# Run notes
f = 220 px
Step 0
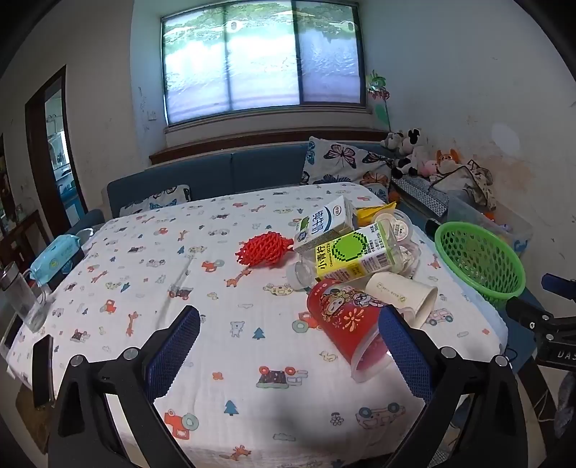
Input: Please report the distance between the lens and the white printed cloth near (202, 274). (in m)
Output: 0.383 meters
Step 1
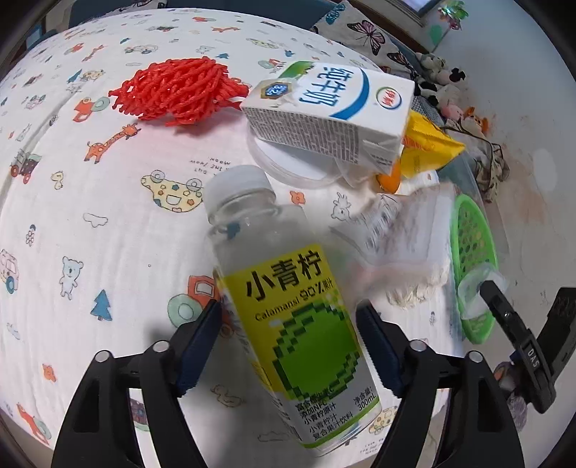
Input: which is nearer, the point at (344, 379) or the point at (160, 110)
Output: the point at (344, 379)
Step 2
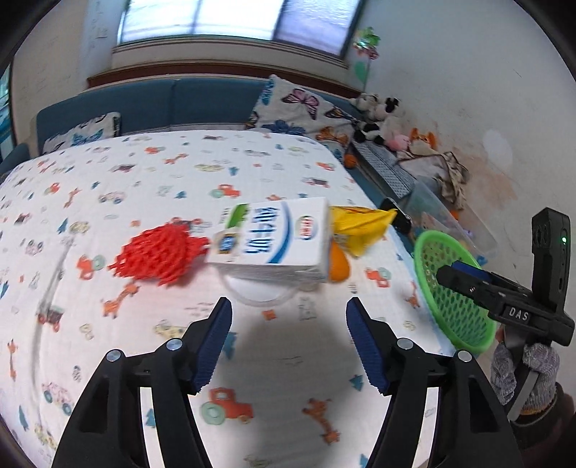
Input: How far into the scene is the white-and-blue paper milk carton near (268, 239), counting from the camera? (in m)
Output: 0.181 meters
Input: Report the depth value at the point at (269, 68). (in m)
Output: 1.118 meters
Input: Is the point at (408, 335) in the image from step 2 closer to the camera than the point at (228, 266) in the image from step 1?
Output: no
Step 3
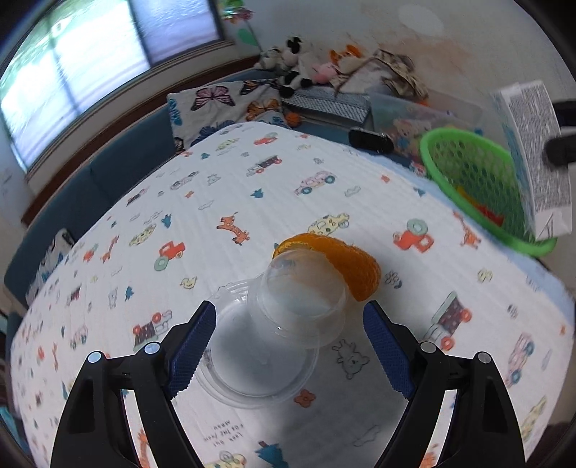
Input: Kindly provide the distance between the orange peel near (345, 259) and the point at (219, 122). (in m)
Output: 1.017 meters
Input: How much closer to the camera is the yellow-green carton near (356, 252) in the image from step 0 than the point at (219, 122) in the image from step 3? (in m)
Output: 0.623 meters
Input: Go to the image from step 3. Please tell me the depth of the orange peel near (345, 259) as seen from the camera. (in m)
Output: 0.132 meters
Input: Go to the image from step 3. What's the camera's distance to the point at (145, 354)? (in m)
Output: 0.064 meters
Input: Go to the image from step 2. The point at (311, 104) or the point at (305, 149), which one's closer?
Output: the point at (305, 149)
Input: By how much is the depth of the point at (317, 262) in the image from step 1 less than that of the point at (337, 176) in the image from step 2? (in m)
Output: 0.345 meters
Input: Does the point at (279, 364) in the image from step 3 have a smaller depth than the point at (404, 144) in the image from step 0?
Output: yes
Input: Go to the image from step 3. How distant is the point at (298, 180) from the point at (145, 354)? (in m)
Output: 0.236 meters
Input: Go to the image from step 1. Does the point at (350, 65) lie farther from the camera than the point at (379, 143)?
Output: yes
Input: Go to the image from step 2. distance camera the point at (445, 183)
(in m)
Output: 0.834 meters
